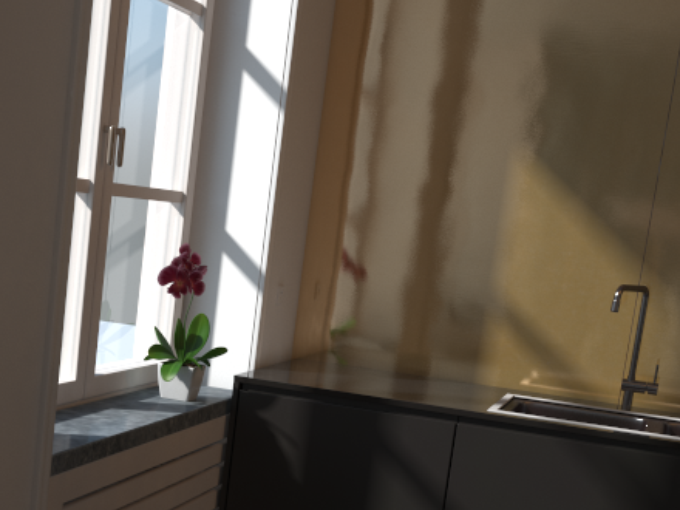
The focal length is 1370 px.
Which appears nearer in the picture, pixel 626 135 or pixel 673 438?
pixel 673 438

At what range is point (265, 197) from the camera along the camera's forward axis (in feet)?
13.6

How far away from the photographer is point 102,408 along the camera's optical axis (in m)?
3.47

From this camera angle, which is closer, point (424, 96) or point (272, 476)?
point (272, 476)

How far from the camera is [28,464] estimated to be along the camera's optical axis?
105 inches

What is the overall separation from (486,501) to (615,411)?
63 cm

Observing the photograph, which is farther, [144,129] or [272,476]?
[144,129]

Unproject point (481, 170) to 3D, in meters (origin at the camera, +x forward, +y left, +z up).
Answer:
(4.47, -0.44, 0.25)

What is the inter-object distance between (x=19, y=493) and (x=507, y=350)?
7.05 ft

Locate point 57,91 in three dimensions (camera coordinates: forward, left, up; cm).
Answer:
(264, 54, 31)

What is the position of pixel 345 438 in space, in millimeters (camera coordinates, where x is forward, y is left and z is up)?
(3839, -18, -510)

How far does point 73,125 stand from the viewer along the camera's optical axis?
8.83 ft

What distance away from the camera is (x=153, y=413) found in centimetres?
350

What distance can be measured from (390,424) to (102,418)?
88 centimetres

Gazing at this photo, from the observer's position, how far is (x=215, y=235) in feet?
13.7

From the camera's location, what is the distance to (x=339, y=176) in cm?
457

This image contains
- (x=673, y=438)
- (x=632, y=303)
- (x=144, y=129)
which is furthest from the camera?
(x=144, y=129)

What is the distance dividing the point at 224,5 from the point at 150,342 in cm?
1874

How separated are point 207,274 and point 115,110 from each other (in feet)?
2.63

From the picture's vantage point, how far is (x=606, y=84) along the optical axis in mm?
4385

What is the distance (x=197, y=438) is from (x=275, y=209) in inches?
31.7

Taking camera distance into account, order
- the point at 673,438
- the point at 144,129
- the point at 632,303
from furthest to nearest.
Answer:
the point at 144,129, the point at 632,303, the point at 673,438

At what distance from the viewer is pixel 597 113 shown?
4391 millimetres
